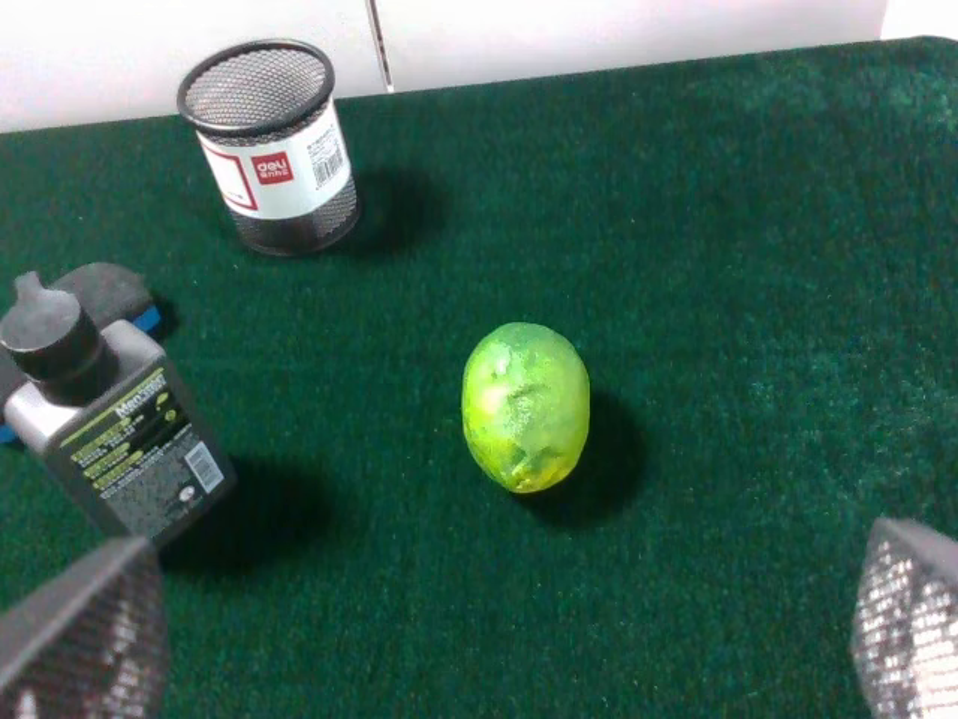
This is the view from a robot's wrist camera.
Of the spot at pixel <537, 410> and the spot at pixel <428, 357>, the spot at pixel <428, 357> is lower.
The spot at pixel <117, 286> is 3cm above the table.
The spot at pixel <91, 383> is 11cm above the table.
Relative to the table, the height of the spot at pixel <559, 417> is 5cm.
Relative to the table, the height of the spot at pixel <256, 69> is 9cm.
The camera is 37cm above the table.
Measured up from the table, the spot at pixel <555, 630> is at 0cm.
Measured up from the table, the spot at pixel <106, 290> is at 3cm.
